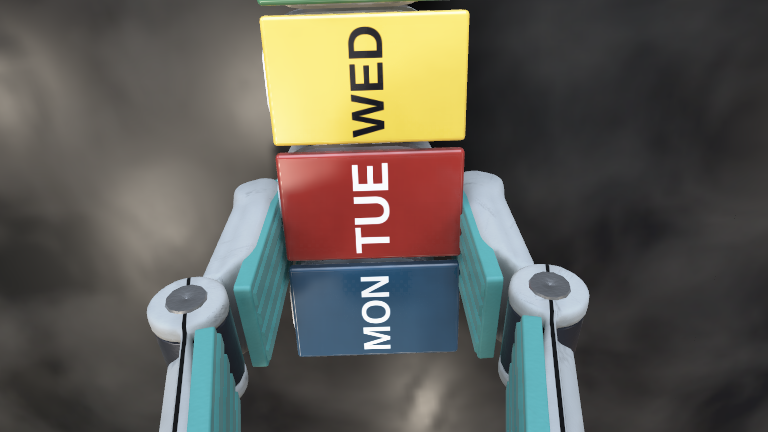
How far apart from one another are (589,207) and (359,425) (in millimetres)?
116

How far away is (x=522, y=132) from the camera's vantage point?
153 mm

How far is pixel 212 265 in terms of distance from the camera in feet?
0.366

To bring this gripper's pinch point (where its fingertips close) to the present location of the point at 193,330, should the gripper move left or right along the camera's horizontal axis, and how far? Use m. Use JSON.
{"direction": "left", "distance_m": 0.031}

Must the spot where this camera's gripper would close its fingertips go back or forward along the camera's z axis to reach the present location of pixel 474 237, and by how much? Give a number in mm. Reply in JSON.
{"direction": "back", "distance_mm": 20}

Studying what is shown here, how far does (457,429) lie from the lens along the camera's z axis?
200 mm

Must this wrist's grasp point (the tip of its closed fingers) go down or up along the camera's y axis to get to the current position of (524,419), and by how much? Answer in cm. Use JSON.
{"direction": "down", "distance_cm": 2.4}

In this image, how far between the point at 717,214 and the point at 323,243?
125mm

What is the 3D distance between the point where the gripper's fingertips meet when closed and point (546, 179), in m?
0.060

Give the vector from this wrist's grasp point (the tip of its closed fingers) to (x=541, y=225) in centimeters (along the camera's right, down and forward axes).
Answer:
(5.3, -0.4, 2.9)

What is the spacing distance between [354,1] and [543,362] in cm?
7.9

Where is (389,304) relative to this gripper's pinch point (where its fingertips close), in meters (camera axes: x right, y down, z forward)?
(0.005, 0.016, 0.001)

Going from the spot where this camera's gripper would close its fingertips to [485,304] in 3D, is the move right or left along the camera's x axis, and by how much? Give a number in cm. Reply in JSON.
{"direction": "right", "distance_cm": 2.4}

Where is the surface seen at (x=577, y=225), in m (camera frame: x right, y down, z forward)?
(0.061, 0.003, 0.166)

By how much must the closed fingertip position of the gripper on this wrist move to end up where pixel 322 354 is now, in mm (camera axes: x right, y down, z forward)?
(-13, 31, 7)

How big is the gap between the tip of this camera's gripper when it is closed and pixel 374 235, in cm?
0.7

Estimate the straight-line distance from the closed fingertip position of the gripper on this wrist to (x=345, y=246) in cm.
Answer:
0.8

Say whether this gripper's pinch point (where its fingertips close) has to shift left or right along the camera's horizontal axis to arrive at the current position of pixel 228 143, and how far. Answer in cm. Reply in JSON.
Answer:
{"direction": "left", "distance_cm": 4.2}

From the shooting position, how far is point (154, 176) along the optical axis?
6.19 inches

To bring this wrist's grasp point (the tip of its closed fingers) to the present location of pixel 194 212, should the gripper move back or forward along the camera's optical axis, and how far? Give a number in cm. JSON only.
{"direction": "forward", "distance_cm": 2.6}
